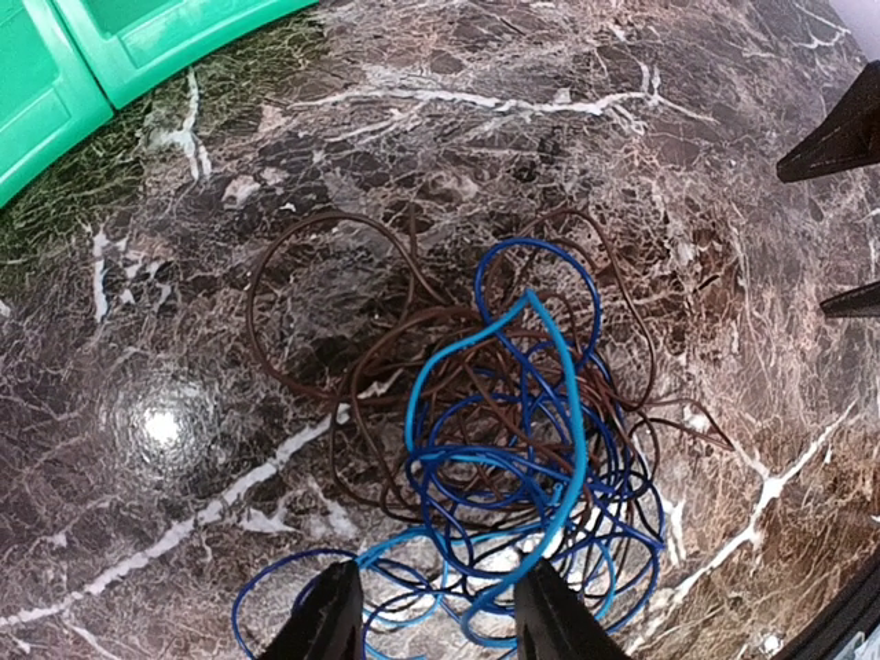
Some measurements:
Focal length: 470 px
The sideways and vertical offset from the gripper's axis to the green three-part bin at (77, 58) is 13.6 cm to the left and 13.2 cm up.
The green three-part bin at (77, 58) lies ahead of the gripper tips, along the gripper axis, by 9.2 cm.
